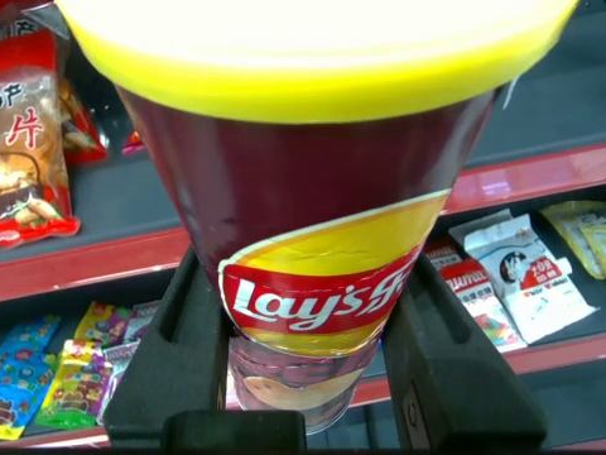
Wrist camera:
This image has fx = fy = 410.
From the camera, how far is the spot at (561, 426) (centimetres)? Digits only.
96.5
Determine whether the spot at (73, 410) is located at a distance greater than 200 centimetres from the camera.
no
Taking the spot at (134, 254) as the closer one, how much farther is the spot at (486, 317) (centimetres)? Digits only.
33.2
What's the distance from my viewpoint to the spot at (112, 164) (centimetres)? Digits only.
49.0
